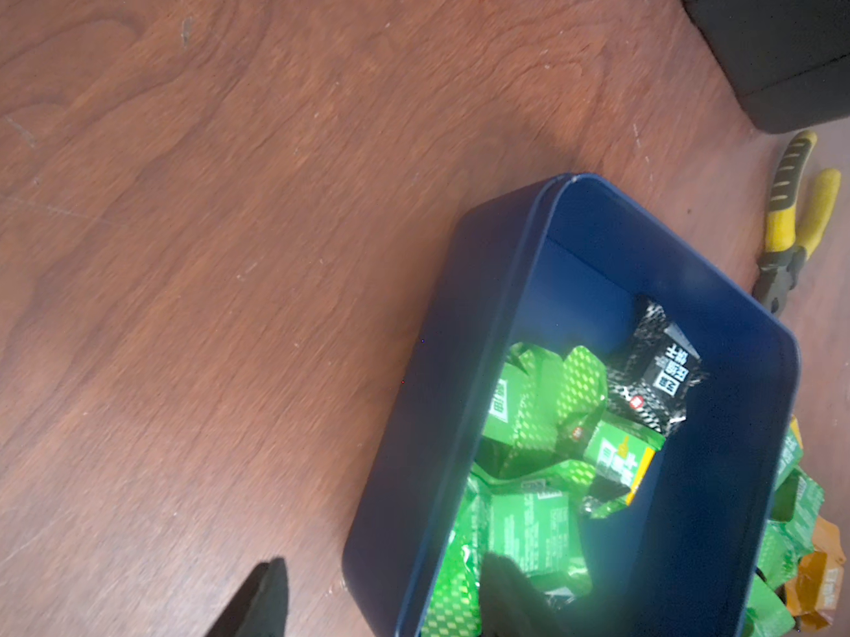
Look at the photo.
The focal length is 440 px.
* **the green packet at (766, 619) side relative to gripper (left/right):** right
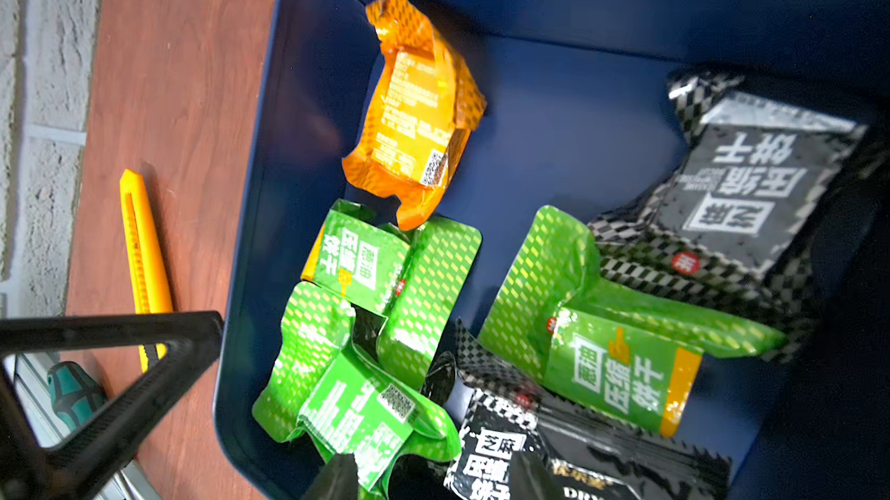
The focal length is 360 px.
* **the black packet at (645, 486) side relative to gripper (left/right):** right
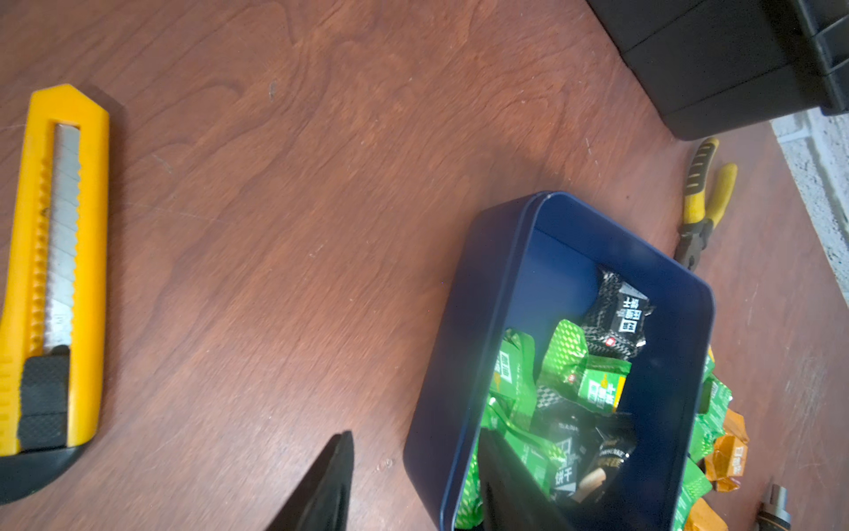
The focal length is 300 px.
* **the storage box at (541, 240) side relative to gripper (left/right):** right
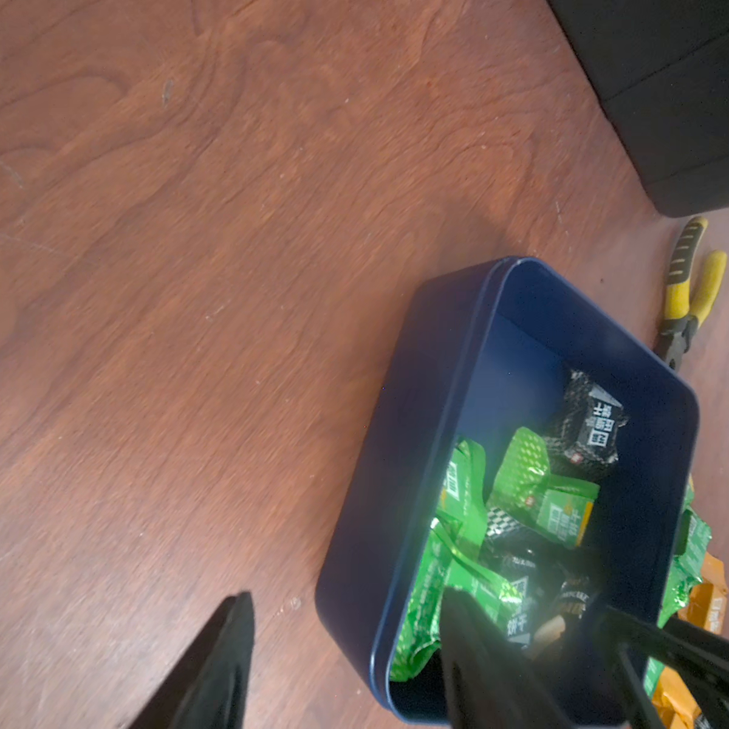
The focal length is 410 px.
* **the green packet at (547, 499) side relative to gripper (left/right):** right
